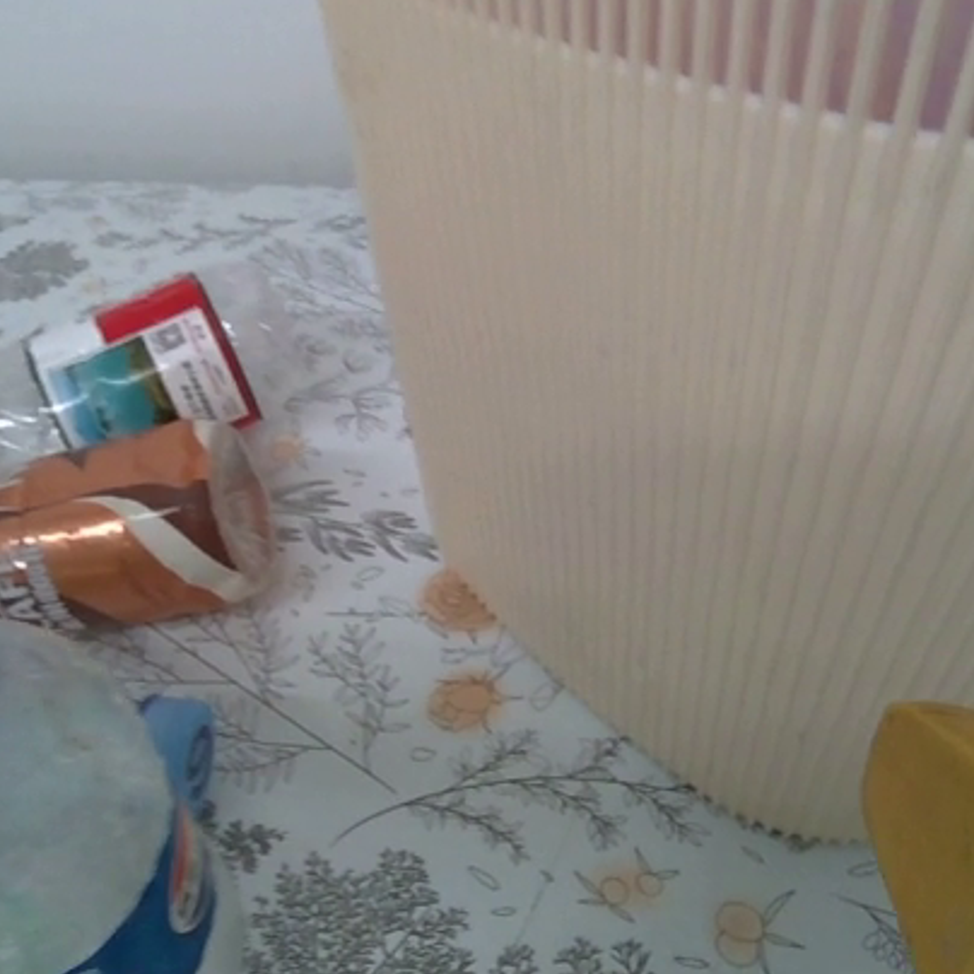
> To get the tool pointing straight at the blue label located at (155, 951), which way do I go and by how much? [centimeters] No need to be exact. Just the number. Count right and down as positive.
[-5, 10]
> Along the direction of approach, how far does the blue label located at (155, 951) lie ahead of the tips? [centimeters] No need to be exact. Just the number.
4
